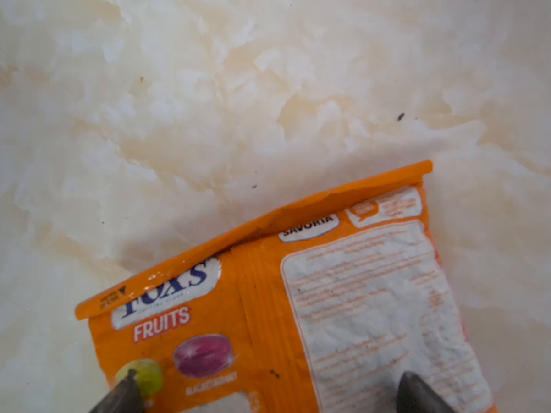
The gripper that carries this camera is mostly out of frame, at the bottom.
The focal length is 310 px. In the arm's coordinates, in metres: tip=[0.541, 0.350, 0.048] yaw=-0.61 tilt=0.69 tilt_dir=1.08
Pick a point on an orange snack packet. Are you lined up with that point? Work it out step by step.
Orange snack packet: at (268, 334)
Where the gripper would land if lowered straight down: (263, 392)
Gap right in the image ~ 0.002 m
Gap up in the image ~ 0.016 m
Image right, in the arm's axes = (cos(yaw), sin(yaw)) = (cos(-0.61), sin(-0.61)) = (0.820, -0.573)
Image up, in the arm's axes = (-sin(yaw), cos(yaw)) = (0.573, 0.820)
Move = gap right * image right + gap up * image up = 0.002 * (0.820, -0.573) + 0.016 * (0.573, 0.820) = (0.011, 0.012) m
New position = tip + move = (0.541, 0.350) + (0.011, 0.012) = (0.552, 0.362) m
Distance to move = sqrt(0.011**2 + 0.012**2) = 0.016 m
Lined up (within 0.02 m)? 0.016 < 0.02, so yes
